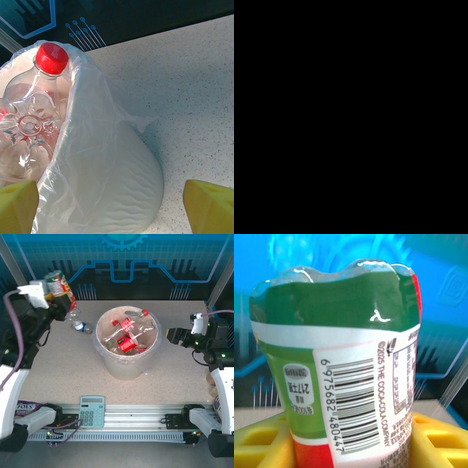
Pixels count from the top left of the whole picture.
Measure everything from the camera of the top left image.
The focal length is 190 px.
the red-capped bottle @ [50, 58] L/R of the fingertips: left
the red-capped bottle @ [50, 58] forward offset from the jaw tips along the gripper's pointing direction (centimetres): 12
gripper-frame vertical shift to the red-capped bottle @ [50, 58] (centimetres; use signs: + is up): 4
